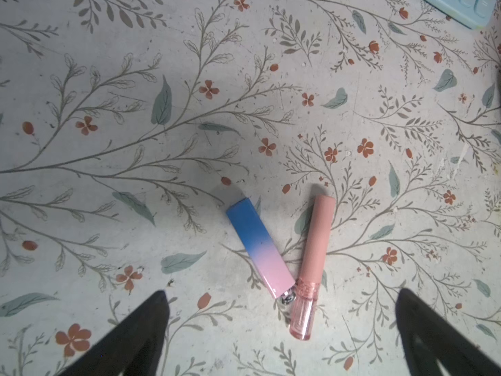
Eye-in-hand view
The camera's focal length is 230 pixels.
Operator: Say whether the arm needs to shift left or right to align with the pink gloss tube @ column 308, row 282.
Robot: right
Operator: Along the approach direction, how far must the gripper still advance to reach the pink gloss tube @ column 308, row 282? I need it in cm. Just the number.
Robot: 6
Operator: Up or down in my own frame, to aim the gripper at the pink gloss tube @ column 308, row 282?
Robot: down
